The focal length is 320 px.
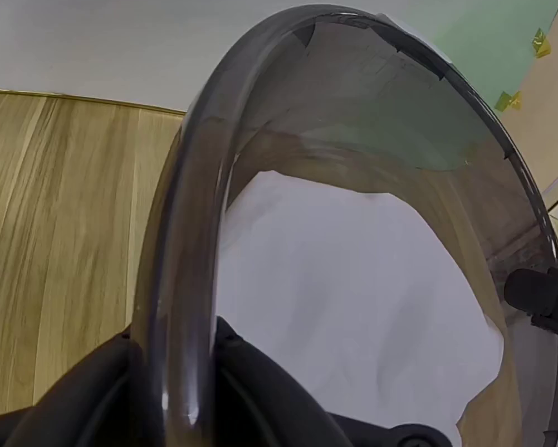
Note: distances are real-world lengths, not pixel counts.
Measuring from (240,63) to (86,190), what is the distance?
0.929ft

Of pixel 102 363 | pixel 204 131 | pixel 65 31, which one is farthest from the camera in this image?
pixel 65 31

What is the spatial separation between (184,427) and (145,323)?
2.7cm

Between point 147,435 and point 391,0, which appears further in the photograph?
point 391,0

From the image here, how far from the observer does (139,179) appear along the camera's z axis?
1.154 feet

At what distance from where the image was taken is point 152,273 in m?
0.073

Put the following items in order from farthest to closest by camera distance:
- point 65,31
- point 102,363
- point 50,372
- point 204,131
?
point 65,31 > point 50,372 > point 204,131 > point 102,363

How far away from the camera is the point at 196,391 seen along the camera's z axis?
67 mm

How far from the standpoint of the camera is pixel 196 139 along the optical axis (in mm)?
90

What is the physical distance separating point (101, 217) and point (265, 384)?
0.997 ft

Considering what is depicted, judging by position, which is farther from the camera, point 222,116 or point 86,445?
point 222,116

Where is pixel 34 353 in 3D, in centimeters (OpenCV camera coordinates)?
(-20.5, 12.6, 20.8)

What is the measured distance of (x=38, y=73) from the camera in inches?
12.06

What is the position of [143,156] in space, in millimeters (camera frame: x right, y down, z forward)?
(-171, -85, 370)

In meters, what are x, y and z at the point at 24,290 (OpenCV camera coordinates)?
(-0.232, 0.071, 0.227)

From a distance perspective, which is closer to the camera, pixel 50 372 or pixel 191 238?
pixel 191 238

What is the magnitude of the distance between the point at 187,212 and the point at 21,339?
26.1cm

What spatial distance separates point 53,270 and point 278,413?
28.8 centimetres

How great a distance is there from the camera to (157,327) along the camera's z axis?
0.069 meters

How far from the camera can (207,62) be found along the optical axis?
0.420m

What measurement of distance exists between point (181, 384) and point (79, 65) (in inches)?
17.73

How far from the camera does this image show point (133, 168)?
35.5 cm

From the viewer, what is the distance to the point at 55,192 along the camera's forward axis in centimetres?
28.7
